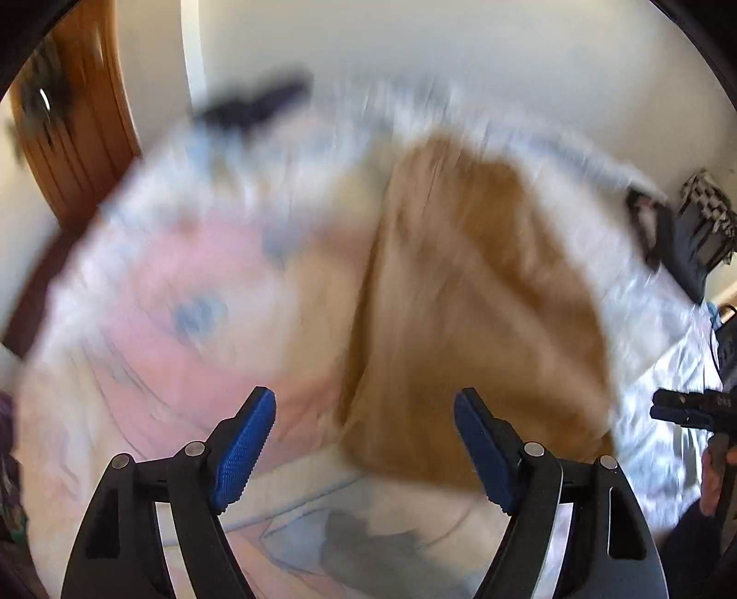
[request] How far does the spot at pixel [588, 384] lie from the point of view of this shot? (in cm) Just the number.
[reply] 24.3
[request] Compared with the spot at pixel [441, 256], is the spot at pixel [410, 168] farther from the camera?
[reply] yes
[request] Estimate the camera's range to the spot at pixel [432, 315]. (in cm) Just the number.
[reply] 26.6
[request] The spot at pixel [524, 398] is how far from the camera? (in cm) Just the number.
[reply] 23.8
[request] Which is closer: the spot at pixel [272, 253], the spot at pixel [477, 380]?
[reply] spot at pixel [477, 380]
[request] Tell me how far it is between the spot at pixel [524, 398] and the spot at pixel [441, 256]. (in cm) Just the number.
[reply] 17.2
